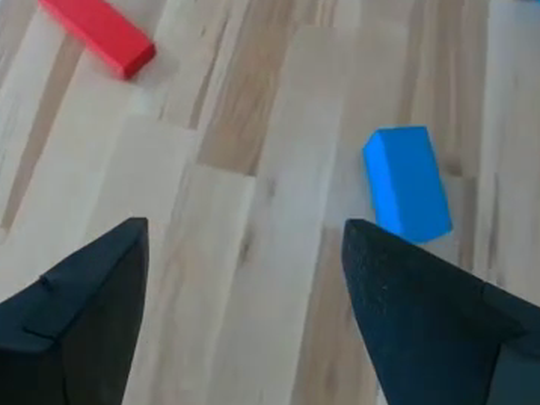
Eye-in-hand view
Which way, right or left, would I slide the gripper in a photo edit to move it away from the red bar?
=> right
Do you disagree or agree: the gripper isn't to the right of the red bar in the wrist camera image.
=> disagree
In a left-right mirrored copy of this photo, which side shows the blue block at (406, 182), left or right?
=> left
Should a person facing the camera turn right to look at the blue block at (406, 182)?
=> no
